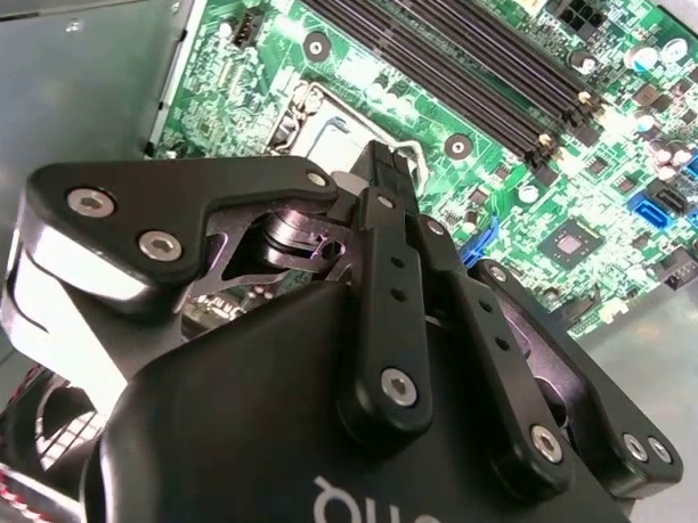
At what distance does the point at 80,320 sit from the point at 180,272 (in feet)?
0.06

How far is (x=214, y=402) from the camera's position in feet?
0.20

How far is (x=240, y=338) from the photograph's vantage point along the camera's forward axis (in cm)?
7.1

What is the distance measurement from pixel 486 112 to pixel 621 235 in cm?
8.8

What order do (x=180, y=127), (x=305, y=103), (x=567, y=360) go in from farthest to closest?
1. (x=180, y=127)
2. (x=305, y=103)
3. (x=567, y=360)

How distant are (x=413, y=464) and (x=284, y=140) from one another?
0.579 ft

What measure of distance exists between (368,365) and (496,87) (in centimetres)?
15.4

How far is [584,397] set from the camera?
0.10 meters

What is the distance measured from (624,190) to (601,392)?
127mm

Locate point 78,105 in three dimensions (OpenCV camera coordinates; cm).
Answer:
(-10.2, -5.9, 16.7)

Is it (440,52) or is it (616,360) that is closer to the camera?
(440,52)

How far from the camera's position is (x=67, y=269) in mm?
71

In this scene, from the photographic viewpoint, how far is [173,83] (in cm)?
21.7

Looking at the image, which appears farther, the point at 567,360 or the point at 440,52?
the point at 440,52

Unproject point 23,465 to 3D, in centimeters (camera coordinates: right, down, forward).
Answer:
(-11.3, 7.1, 15.4)

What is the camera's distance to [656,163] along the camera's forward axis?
18.2 centimetres

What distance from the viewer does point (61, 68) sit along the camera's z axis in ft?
0.48

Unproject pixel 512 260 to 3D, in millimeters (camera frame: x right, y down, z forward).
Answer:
(83, -1, 229)

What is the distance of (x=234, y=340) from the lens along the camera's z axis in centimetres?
7.1

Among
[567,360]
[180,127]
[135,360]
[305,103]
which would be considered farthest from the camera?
[180,127]

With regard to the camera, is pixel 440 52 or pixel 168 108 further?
pixel 168 108

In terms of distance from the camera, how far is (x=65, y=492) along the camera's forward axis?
15.9 cm

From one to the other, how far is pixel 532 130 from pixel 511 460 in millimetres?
153
